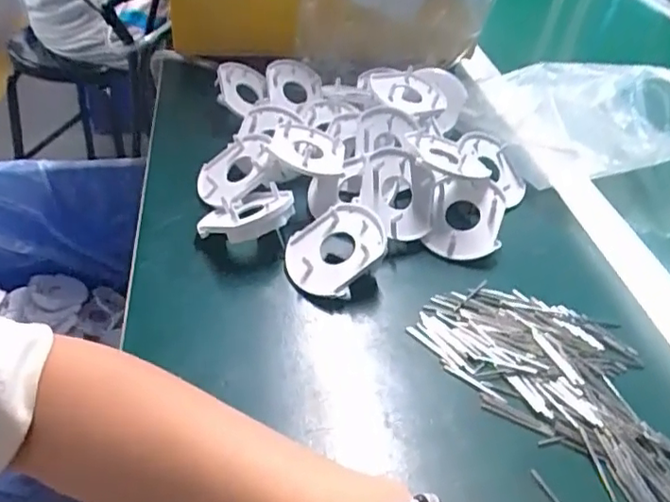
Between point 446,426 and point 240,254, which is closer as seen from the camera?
point 446,426

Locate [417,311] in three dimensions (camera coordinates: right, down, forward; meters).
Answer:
(0.054, 0.040, 0.386)

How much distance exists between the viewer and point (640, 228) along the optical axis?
62.1 centimetres

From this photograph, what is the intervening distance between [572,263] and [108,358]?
0.336m

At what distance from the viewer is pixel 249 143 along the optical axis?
1.521 feet

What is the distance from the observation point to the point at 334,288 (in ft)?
1.269

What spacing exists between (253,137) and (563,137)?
0.913 feet

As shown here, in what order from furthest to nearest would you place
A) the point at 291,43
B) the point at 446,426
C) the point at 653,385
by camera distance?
the point at 291,43 > the point at 653,385 > the point at 446,426

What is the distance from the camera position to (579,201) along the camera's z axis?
1.716 ft

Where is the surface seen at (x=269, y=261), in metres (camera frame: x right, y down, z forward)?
(-0.045, 0.008, 0.406)

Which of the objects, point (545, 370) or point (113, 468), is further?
point (545, 370)

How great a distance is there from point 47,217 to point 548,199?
0.611 metres

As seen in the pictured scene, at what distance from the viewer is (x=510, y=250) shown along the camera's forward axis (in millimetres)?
443

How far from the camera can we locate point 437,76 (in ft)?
1.845

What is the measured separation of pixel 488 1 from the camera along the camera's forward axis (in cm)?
63.4

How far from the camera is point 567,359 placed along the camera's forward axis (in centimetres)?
36.3

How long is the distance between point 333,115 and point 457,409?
28.4 cm

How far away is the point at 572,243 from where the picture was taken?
46.1 centimetres

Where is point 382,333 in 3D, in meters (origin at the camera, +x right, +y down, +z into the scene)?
(0.030, 0.052, 0.371)

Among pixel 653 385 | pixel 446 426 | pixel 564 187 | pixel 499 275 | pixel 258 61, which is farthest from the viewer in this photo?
pixel 258 61

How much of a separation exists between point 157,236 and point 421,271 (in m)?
0.195

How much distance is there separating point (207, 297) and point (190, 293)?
0.013 m
